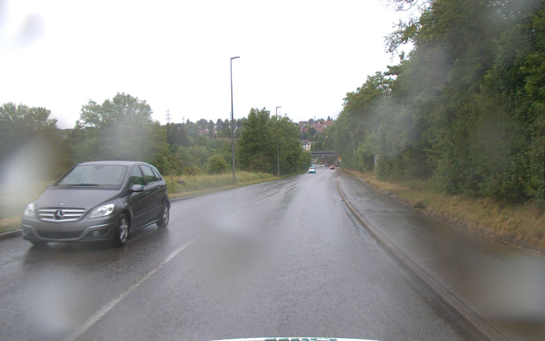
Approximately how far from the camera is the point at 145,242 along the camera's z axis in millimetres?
9182

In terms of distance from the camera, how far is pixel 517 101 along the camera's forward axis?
387 inches

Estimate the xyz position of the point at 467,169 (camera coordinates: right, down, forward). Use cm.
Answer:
(538, 5, 1296)

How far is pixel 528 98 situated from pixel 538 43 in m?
1.61

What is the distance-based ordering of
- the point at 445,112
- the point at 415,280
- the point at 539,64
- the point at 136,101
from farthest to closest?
the point at 136,101, the point at 445,112, the point at 539,64, the point at 415,280

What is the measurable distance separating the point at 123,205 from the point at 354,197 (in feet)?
44.6

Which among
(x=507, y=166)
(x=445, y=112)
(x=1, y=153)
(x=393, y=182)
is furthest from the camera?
(x=1, y=153)

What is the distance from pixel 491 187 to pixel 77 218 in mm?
8907

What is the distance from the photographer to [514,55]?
9.83m

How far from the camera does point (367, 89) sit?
6972 centimetres

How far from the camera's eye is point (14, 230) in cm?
963

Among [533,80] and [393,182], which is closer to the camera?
[533,80]

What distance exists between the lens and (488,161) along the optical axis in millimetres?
11121

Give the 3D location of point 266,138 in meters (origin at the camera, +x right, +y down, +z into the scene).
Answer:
(-1.52, -4.08, 67.24)

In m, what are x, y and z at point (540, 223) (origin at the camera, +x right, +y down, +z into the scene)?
(4.78, 0.96, 8.32)

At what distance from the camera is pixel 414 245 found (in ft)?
27.3

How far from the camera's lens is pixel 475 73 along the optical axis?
1263cm

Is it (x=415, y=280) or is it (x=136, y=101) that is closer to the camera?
(x=415, y=280)

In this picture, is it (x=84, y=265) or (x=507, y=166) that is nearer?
(x=84, y=265)

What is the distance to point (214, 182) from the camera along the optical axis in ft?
106

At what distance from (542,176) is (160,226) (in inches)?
331

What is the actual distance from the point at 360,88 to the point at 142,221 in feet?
209

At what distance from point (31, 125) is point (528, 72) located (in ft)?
197
